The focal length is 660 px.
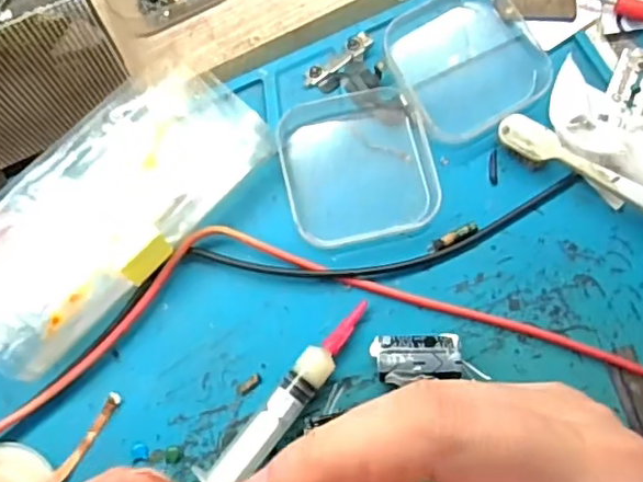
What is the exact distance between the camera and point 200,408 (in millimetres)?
271

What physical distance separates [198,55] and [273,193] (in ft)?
0.26

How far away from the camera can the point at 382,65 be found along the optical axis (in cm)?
29.3

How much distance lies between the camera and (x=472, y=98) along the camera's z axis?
0.969 feet

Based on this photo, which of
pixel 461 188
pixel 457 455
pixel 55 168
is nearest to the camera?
pixel 457 455

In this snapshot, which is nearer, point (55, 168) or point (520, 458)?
point (520, 458)

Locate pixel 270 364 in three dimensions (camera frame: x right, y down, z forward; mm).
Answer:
(-20, 49, 275)

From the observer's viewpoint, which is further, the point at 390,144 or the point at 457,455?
the point at 390,144

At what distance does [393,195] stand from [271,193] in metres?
0.05

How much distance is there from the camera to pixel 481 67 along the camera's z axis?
297 millimetres

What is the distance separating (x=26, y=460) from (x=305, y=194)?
150 millimetres

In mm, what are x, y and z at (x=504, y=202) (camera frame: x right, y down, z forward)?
(80, -18, 288)

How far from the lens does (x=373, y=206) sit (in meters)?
0.29

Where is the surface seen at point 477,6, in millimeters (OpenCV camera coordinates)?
(73, -110, 301)

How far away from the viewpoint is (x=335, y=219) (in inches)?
11.28

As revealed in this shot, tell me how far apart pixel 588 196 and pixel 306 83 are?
13.5 cm

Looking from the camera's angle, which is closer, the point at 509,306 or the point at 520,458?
the point at 520,458

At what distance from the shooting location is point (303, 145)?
0.960ft

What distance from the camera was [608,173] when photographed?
0.27 m

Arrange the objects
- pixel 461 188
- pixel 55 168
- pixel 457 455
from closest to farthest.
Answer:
pixel 457 455, pixel 55 168, pixel 461 188

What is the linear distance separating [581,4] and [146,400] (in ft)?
0.86

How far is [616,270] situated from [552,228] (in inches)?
1.23

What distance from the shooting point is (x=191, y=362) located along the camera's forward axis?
0.904 ft
